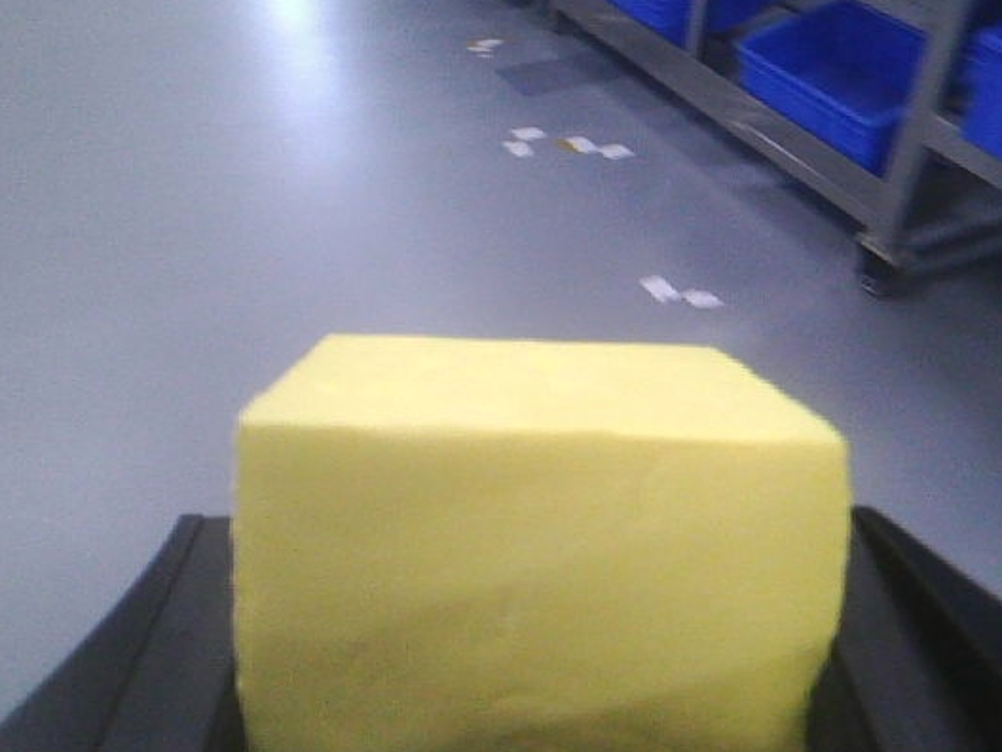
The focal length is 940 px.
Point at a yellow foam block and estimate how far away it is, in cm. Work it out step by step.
Position in the image: (541, 570)
Opposite edges: (236, 571), (841, 571)
Span in pixels = 841 - 236 = 605 px
Actual span ≈ 5.7 cm
Distance from the camera = focal length · actual span / span in pixels = 940 · 5.7 / 605 = 8.9 cm
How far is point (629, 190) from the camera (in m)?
2.053
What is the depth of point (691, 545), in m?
0.087
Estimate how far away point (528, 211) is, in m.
1.971
